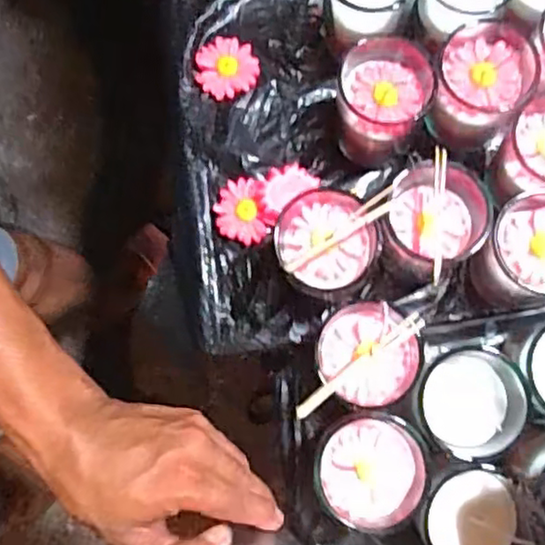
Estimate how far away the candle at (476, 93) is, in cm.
51.7
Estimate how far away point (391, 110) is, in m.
0.474
